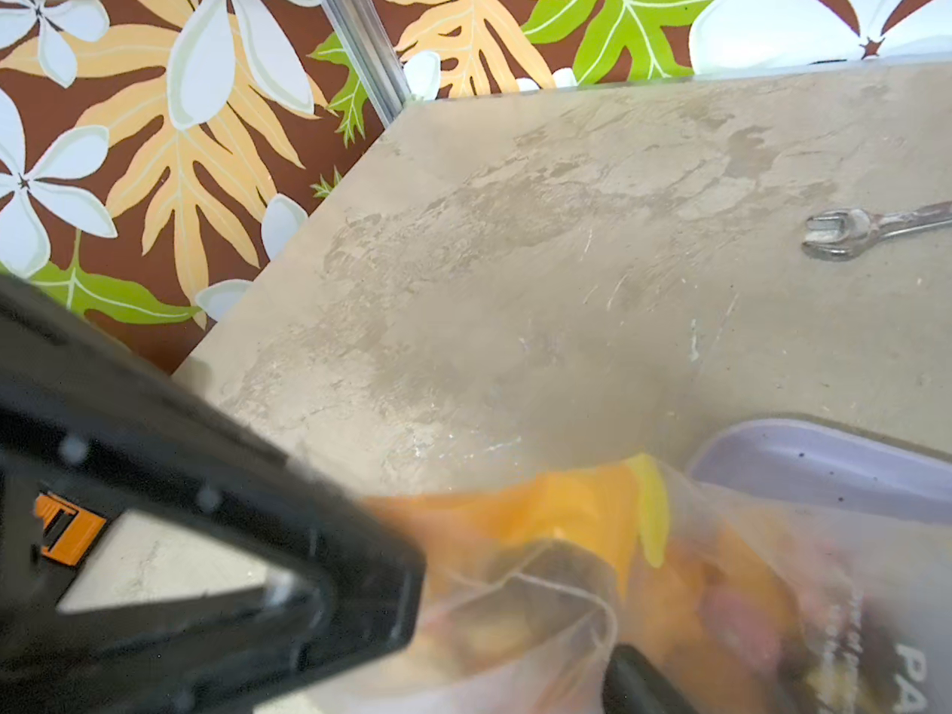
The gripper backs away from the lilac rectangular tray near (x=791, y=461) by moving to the left.
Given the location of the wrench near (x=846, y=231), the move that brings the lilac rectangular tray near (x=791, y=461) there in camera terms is 5.8 cm right, 10.0 cm up and 4.2 cm forward.
